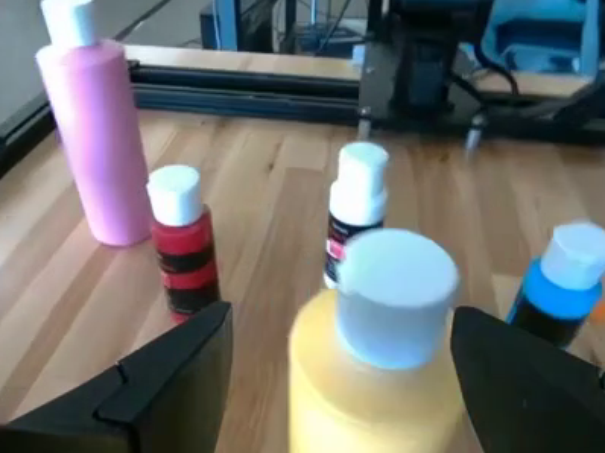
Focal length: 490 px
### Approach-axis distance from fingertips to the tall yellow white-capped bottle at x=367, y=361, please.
0.005 m.

